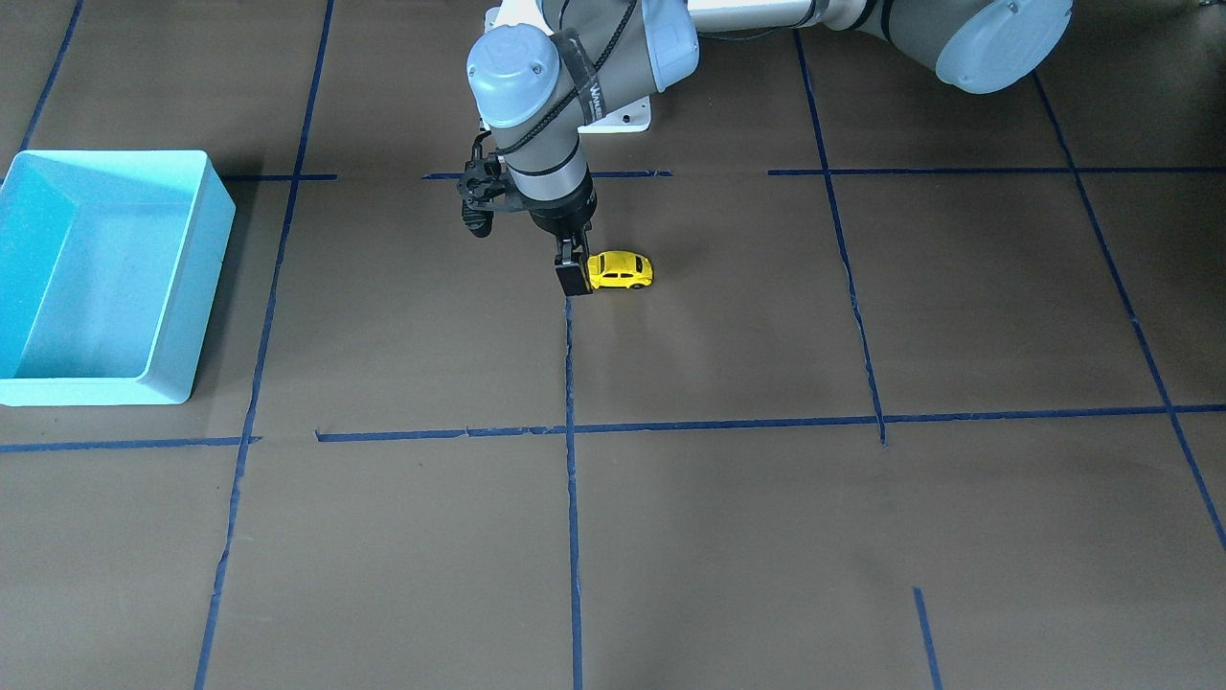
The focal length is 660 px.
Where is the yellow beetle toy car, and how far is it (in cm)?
(605, 268), 89.4 cm
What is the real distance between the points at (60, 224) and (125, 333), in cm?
20.6
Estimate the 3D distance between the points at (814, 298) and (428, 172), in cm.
59.2
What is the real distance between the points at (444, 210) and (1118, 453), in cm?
96.2
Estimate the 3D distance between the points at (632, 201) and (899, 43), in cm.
39.6
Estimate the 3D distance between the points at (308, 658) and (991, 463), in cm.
84.4
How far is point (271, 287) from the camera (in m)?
0.89
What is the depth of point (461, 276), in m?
0.92
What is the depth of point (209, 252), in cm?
86.4
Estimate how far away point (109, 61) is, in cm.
104.6
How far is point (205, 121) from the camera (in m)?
1.01
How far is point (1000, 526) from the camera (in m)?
0.81
